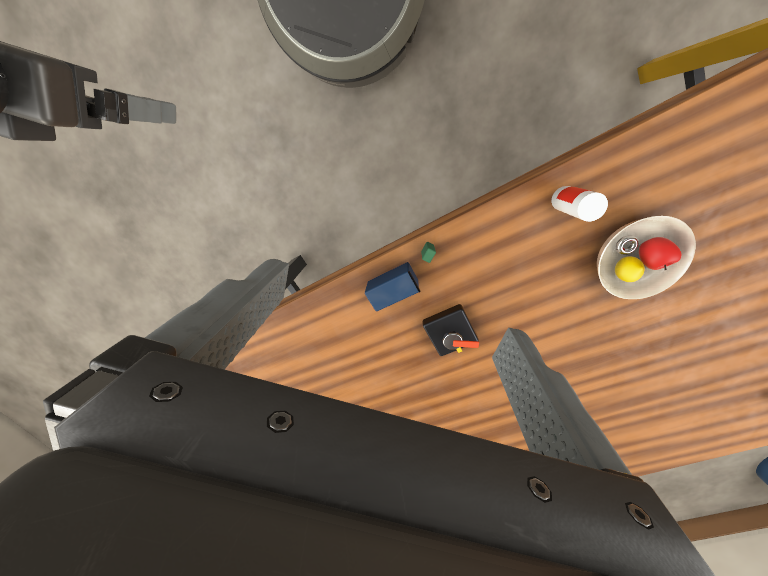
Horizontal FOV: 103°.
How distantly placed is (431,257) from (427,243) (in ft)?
0.127

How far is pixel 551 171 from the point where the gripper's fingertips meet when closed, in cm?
54.0

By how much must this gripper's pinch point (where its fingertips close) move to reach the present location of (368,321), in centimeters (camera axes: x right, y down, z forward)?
(-4.1, 6.5, 55.0)

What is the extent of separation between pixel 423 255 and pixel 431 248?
2.0 cm

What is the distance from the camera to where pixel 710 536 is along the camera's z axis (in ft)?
6.828

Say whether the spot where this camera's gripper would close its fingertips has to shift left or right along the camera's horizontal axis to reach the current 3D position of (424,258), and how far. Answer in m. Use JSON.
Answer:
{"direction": "right", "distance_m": 0.071}

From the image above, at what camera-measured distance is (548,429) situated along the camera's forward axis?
10.3 cm

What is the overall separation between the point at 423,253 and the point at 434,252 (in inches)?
0.99

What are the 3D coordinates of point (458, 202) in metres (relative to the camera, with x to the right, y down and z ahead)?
(0.341, -0.391, 1.398)

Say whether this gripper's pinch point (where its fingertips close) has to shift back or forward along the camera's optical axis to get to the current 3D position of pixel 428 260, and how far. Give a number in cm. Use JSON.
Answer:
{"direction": "forward", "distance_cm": 42.7}

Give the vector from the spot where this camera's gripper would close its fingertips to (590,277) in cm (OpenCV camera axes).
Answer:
(41.6, -3.4, 47.2)

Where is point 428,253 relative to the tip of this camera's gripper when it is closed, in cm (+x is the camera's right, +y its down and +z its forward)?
(7.8, -7.7, 42.2)

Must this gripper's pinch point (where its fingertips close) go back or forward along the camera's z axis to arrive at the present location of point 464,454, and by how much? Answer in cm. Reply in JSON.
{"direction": "back", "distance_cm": 9.2}

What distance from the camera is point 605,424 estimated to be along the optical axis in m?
0.782

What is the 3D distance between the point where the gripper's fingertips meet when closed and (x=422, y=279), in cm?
50.5

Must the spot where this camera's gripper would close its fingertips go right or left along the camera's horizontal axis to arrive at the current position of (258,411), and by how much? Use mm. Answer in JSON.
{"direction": "left", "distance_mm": 29}

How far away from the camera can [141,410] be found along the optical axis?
50 millimetres

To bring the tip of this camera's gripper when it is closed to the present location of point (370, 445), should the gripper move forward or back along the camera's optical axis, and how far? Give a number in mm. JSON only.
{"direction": "back", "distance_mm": 96}

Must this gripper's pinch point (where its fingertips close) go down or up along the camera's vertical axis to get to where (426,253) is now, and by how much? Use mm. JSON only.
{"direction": "up", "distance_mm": 77}

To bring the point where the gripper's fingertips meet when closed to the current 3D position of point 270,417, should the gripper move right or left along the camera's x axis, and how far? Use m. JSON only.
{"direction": "left", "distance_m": 0.026}
